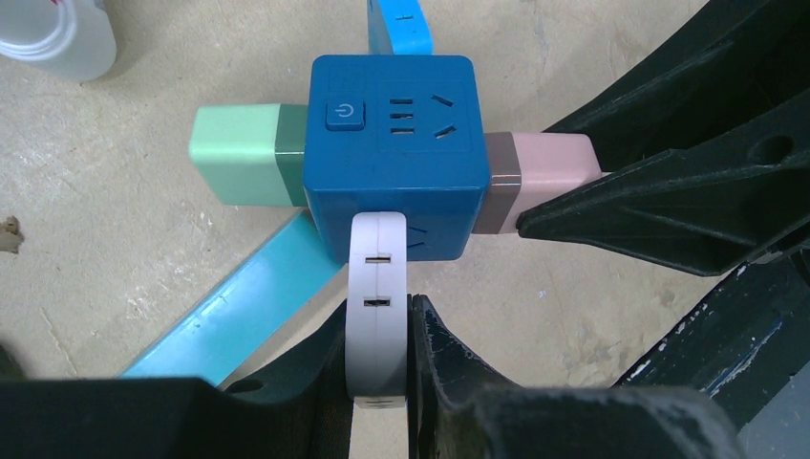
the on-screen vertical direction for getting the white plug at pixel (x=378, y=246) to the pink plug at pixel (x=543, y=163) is up
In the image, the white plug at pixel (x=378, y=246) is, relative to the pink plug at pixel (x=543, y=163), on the left.
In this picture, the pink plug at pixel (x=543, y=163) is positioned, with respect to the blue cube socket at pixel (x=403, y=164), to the right.
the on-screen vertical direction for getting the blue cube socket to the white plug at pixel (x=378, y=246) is down
